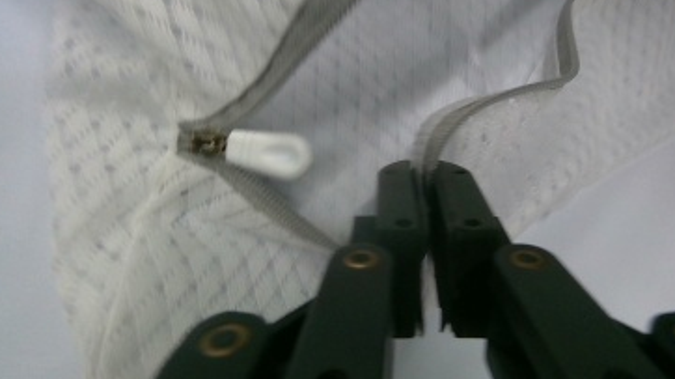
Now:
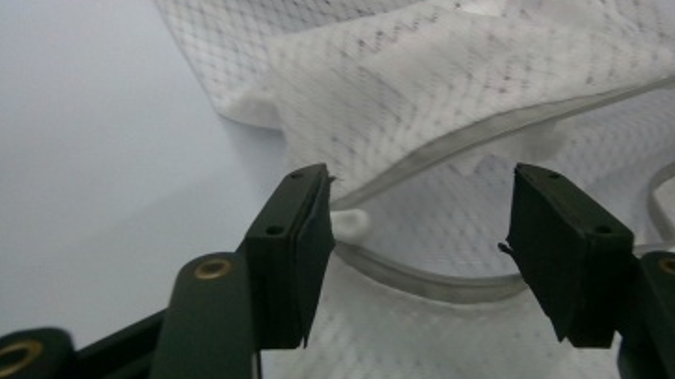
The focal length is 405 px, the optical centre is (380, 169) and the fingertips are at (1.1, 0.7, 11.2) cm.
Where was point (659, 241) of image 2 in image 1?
[556, 75]
